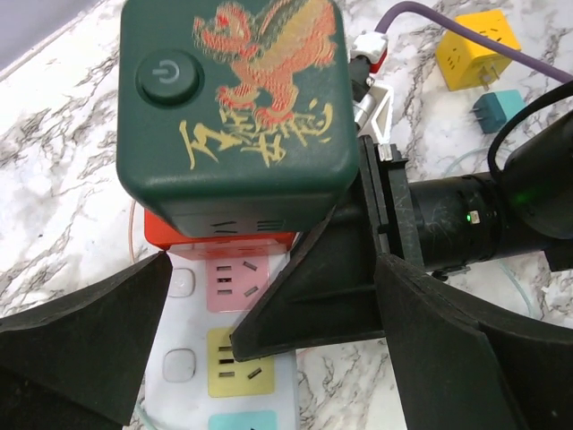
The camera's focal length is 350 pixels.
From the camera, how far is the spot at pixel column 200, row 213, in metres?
approximately 0.091 metres
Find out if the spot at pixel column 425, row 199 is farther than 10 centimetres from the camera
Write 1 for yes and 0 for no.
1
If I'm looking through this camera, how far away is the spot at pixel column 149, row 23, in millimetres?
approximately 81 millimetres
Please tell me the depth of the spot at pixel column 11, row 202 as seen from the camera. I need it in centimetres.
approximately 37.1 centimetres
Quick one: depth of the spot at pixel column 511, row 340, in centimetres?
approximately 6.1 centimetres
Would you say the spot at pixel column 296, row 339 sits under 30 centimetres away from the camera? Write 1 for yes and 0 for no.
1
